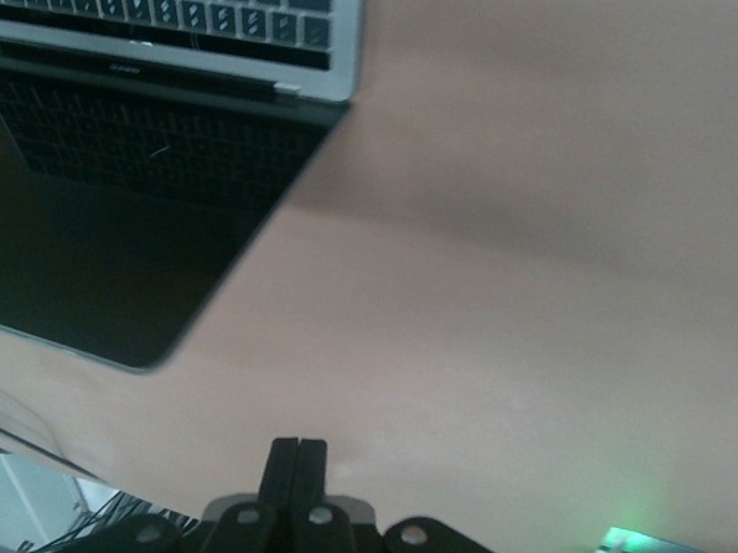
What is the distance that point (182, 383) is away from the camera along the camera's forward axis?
0.545 meters

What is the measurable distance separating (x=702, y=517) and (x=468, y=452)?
0.179 metres

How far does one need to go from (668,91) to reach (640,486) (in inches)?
12.09

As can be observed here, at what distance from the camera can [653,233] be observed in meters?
0.329

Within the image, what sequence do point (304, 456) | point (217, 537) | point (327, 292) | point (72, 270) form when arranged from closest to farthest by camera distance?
1. point (217, 537)
2. point (304, 456)
3. point (72, 270)
4. point (327, 292)

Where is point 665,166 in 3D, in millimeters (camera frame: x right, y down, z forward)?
(156, -58, 306)

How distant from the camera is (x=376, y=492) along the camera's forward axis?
556 mm

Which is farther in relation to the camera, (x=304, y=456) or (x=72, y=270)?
(x=72, y=270)

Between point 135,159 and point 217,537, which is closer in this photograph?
point 217,537

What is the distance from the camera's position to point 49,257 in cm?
21.4

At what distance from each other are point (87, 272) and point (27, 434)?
0.644m

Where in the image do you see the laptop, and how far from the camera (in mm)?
[147,2], 321 mm

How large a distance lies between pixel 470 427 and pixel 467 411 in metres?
0.019

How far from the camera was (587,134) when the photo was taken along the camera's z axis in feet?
1.004

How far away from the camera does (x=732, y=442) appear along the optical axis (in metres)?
0.399

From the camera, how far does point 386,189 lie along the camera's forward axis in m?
0.359

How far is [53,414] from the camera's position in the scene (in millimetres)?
663

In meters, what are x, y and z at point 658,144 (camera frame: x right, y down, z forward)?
(0.150, -0.069, 0.300)
